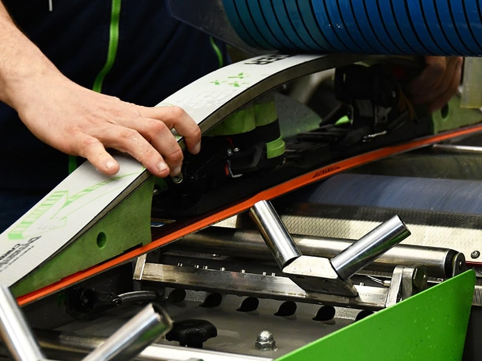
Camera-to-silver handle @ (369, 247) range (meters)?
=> roughly 1.12 m
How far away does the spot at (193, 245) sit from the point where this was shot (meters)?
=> roughly 1.33 m
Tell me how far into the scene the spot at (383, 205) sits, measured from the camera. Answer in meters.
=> roughly 1.35 m
